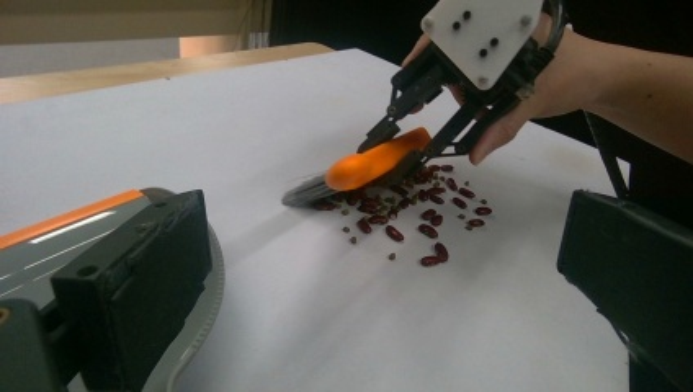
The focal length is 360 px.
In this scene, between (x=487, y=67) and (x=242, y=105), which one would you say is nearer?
(x=487, y=67)

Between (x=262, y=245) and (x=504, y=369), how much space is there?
0.167 meters

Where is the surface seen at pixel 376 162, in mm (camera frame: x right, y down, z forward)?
(22, -25, 261)

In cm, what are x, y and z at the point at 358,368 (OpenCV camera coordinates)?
(0.7, 9.1, 18.6)

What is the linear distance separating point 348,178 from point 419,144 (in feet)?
0.254

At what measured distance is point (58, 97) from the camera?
0.335 meters

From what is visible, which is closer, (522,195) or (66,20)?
(522,195)

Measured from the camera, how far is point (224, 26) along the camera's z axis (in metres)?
1.638

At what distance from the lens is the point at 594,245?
7.8 cm

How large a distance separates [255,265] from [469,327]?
141 millimetres

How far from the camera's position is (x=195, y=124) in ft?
1.136

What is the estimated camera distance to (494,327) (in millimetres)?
226

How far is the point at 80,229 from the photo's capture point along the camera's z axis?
0.212 metres

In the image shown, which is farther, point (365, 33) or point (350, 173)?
point (365, 33)

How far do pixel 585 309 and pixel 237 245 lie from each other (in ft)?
0.825

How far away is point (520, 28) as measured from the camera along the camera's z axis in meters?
0.185

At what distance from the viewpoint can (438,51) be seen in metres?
0.240
